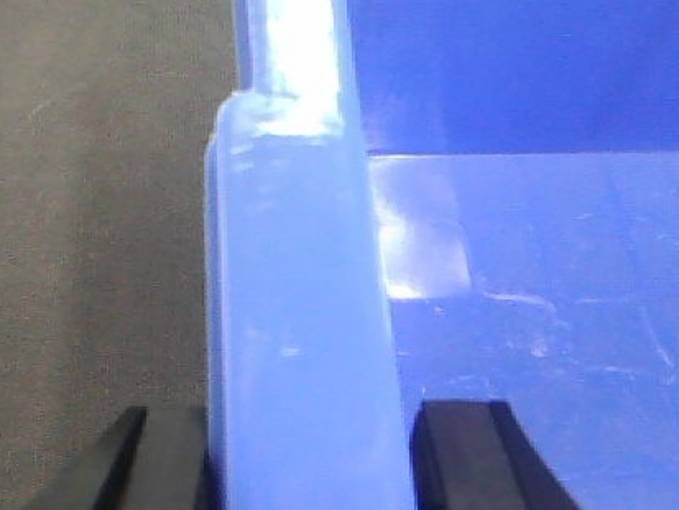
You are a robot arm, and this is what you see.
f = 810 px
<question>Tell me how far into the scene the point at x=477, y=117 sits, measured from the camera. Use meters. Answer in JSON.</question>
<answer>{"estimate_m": 0.316}</answer>
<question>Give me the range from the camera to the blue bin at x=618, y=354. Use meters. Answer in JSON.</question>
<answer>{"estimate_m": 0.304}</answer>
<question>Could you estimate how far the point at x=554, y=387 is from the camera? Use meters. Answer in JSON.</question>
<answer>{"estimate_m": 0.294}</answer>
